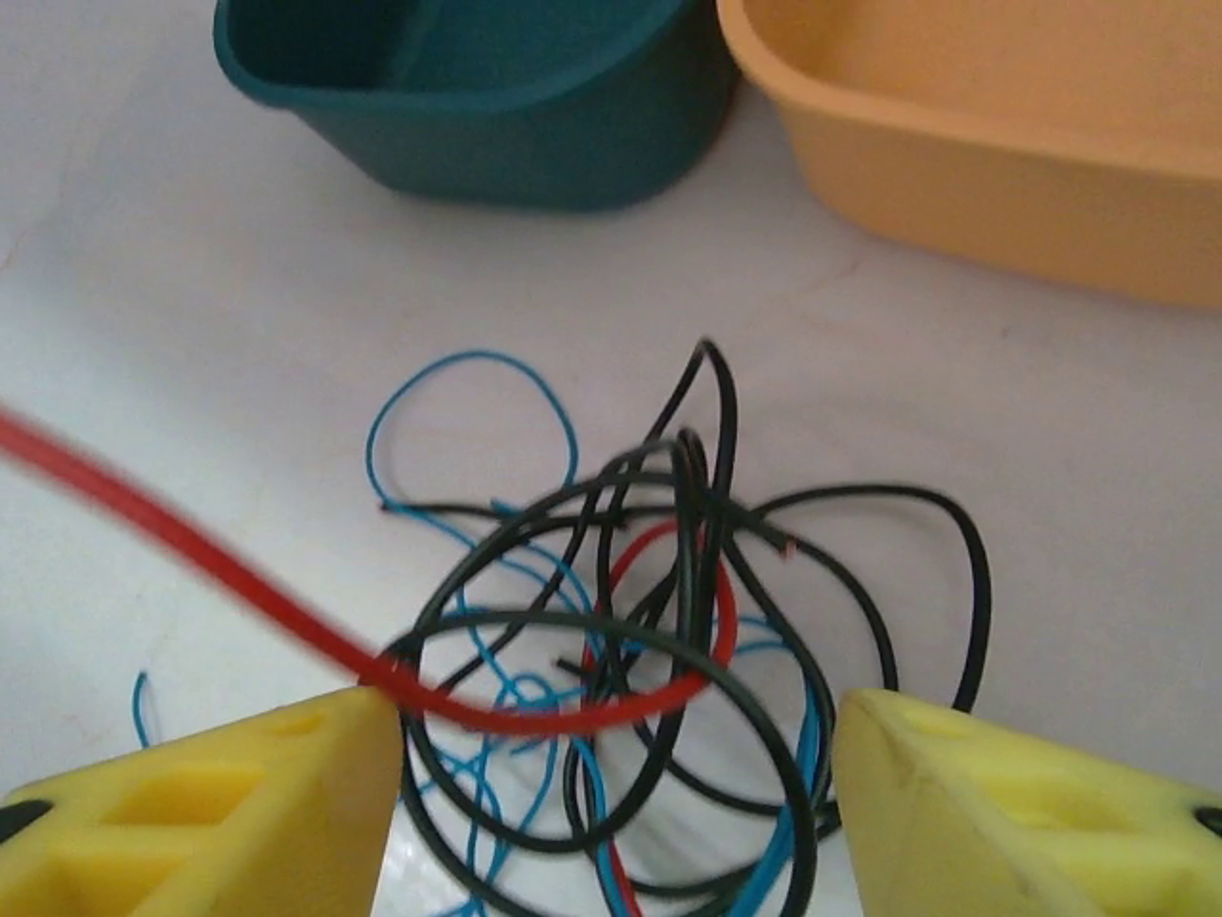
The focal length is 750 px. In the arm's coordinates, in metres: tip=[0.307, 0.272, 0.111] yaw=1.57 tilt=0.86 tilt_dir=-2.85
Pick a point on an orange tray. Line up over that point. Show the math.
Orange tray: pixel (1037, 138)
Spot straight below the gripper: (742, 726)
Offset right in the image ≈ 0.069 m
Offset up in the image ≈ 0.099 m
Image right, in the arm's axes = (cos(yaw), sin(yaw)) = (cos(1.57), sin(1.57)) = (0.001, 1.000)
Image up, in the arm's axes = (-sin(yaw), cos(yaw)) = (-1.000, 0.001)
Move = offset right × image right + offset up × image up = 0.069 × (0.001, 1.000) + 0.099 × (-1.000, 0.001) = (-0.099, 0.069) m
Goal = tip + move = (0.307, 0.272) + (-0.099, 0.069) = (0.208, 0.341) m
Distance to move = √((-0.099)² + 0.069²) = 0.121 m
Lined up already (within 0.02 m)? 0.121 ≥ 0.02, so no
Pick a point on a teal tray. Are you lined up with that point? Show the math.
Teal tray: pixel (524, 104)
Spot straight below the gripper: (742, 726)
Offset right in the image ≈ -0.034 m
Offset up in the image ≈ 0.139 m
Image right, in the arm's axes = (cos(yaw), sin(yaw)) = (cos(1.57), sin(1.57)) = (0.001, 1.000)
Image up, in the arm's axes = (-sin(yaw), cos(yaw)) = (-1.000, 0.001)
Move = offset right × image right + offset up × image up = -0.034 × (0.001, 1.000) + 0.139 × (-1.000, 0.001) = (-0.139, -0.034) m
Goal = tip + move = (0.307, 0.272) + (-0.139, -0.034) = (0.168, 0.238) m
Distance to move = √((-0.139)² + (-0.034)²) = 0.143 m
Lined up (within 0.02 m)? 0.143 ≥ 0.02, so no
